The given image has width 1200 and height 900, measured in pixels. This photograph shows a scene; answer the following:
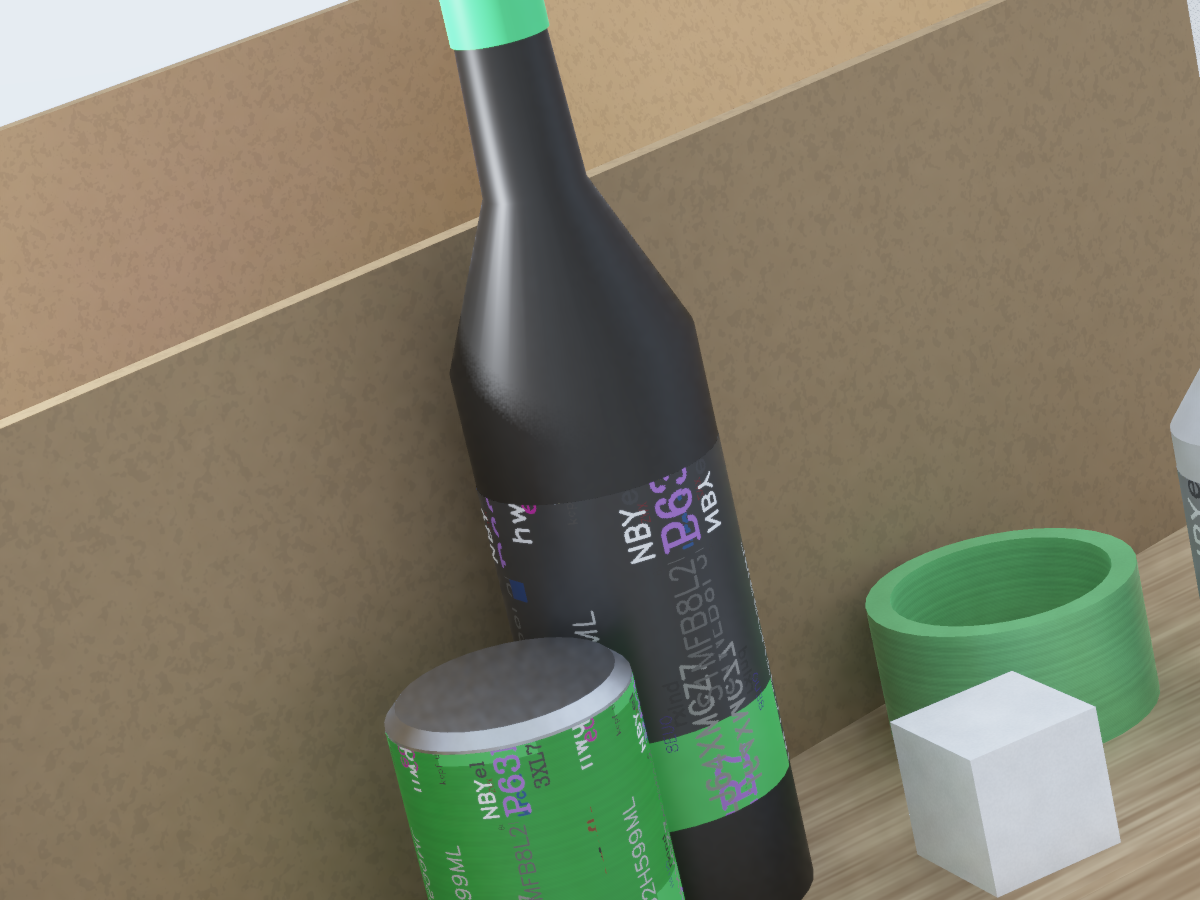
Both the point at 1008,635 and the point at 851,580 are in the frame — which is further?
the point at 851,580

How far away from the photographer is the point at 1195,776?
1096 mm

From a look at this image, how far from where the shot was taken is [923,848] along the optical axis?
1080 millimetres

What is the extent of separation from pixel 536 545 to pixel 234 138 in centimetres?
50.0

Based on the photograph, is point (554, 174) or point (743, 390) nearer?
point (554, 174)

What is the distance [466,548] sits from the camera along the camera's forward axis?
3.526 ft

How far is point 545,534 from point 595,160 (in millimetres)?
562

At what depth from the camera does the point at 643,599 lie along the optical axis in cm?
102.2

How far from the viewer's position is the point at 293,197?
4.918 feet

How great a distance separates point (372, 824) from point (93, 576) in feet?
0.44

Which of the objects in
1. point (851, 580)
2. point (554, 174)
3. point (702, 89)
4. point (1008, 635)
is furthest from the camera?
point (702, 89)

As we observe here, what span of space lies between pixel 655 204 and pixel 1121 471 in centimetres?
25.7

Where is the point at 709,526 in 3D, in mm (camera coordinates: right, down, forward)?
(33, 23, 1030)

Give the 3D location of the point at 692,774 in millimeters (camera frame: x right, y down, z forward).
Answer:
(28, 99, 1040)

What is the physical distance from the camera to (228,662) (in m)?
1.02

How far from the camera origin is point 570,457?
1.01m

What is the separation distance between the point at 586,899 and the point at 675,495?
125mm

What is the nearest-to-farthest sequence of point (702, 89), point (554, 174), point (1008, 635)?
point (554, 174), point (1008, 635), point (702, 89)

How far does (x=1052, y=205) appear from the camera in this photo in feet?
4.07

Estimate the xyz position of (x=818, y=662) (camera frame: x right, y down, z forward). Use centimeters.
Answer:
(7.6, 7.3, 118.3)

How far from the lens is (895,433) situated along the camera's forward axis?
3.927 ft

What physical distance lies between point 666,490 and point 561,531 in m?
0.03

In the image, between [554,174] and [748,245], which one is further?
[748,245]
